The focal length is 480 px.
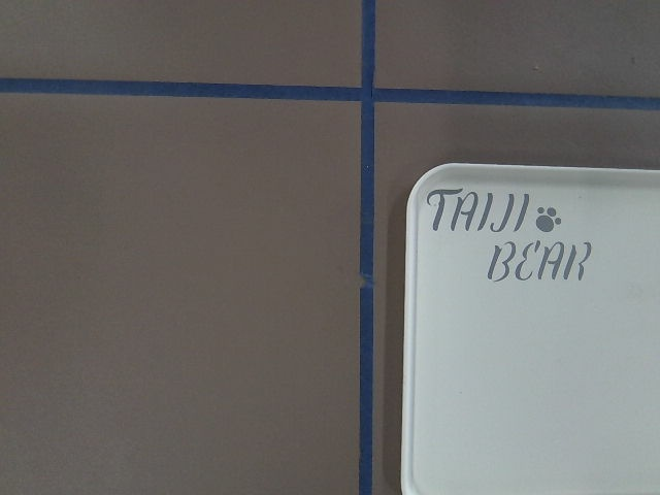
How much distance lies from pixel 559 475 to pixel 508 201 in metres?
0.215

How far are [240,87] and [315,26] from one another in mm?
69

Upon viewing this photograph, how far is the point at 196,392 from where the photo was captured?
348 millimetres

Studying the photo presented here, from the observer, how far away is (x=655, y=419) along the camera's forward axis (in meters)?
0.375

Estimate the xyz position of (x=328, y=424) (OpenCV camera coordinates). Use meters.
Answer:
(-0.002, 0.129, 0.356)

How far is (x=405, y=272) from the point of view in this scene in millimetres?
351

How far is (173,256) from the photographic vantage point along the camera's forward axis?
0.343m

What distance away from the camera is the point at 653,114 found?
36.8 cm

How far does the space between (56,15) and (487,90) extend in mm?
311

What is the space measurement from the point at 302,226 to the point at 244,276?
5.6cm

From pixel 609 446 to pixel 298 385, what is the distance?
0.813 feet

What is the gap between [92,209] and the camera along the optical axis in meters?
0.337

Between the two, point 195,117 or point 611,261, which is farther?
point 611,261

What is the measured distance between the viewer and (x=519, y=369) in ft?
1.195

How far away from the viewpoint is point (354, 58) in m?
0.348

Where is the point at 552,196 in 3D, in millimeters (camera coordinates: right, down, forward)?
(167, -41, 362)

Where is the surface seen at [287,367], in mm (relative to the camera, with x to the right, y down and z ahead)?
(-32, 86, 353)

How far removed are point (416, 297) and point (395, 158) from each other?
0.104 meters

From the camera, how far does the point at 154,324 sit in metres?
0.344
